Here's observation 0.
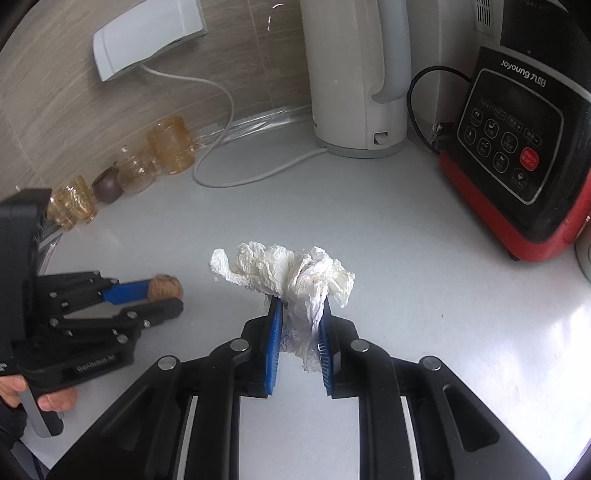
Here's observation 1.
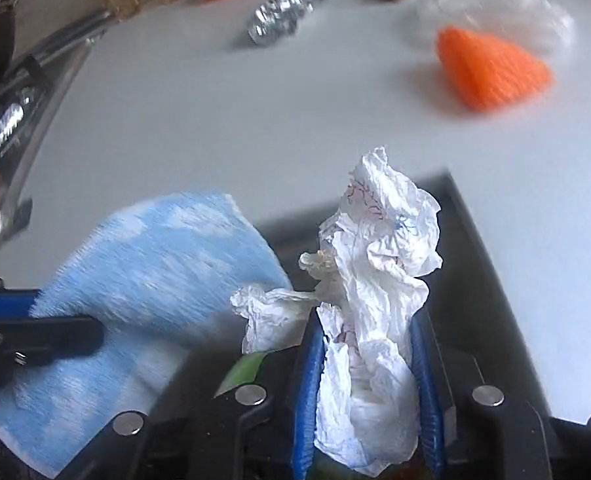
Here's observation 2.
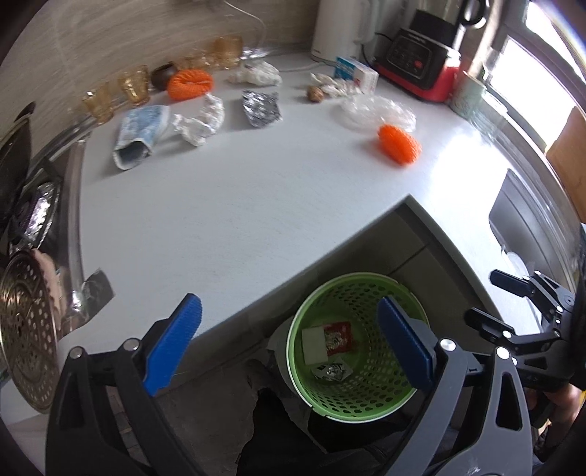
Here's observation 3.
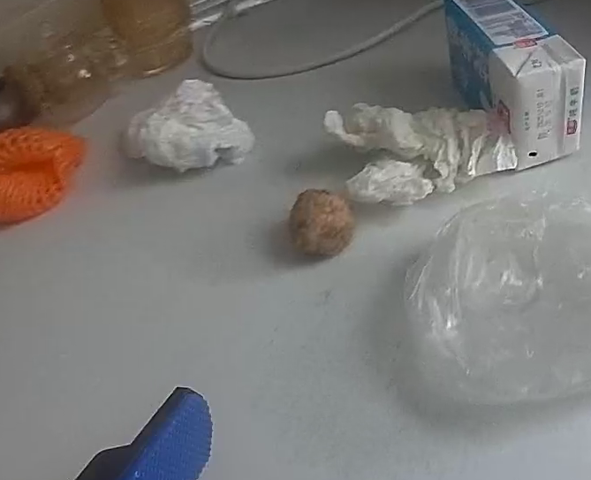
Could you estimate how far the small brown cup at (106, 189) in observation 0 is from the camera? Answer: Roughly 343 mm.
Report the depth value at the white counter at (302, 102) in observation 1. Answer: Roughly 305 mm.
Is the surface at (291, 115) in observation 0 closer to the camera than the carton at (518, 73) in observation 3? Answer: No.
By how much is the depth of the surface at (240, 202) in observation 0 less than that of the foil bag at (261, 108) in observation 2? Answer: 58 mm.
